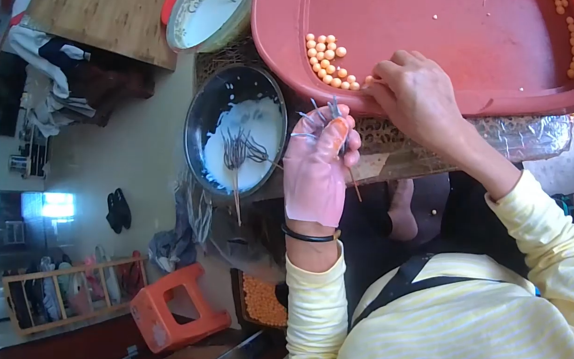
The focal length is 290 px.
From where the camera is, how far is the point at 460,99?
0.946ft

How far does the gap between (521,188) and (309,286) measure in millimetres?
260

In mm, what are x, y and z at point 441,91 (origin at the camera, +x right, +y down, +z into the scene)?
(154, -93, 252)

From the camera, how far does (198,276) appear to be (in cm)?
112.0

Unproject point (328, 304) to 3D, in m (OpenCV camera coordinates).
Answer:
(0.044, 0.148, 0.316)

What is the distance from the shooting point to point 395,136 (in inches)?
13.56

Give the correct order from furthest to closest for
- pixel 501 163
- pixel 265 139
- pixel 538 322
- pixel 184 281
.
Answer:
1. pixel 184 281
2. pixel 265 139
3. pixel 501 163
4. pixel 538 322

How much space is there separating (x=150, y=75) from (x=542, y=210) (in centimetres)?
166.4

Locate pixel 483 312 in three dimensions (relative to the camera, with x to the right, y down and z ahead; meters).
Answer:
(0.179, 0.128, 0.201)

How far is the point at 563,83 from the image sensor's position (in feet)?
0.73

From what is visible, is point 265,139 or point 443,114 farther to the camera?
point 265,139

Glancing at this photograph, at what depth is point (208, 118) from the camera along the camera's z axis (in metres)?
0.49

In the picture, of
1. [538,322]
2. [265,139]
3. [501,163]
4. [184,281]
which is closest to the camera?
[538,322]

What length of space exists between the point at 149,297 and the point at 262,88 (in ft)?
2.90

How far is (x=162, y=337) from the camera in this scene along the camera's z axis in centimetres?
89.1

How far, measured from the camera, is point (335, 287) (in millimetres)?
323

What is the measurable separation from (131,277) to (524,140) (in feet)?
5.50

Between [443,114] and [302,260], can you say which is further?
[302,260]

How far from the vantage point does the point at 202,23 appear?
1.583 feet

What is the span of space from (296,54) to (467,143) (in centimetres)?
26.5

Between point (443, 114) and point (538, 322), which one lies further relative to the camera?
point (443, 114)

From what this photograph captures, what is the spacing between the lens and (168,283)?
996 mm

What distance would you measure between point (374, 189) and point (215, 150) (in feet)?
1.57
